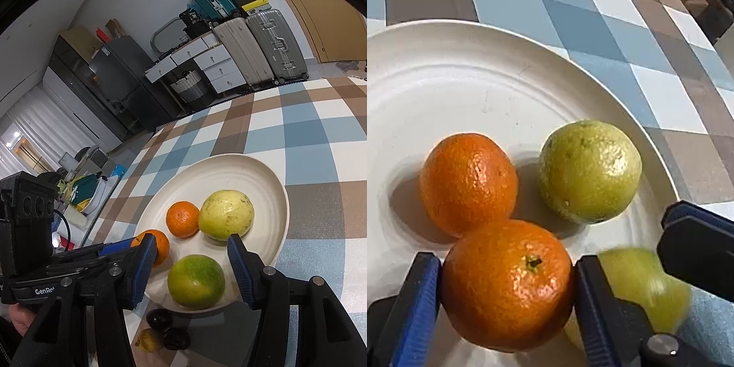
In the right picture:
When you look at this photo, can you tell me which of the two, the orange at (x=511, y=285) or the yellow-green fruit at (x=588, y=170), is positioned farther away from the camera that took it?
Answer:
My answer is the yellow-green fruit.
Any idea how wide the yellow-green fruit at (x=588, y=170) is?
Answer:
The yellow-green fruit at (x=588, y=170): about 6 cm.
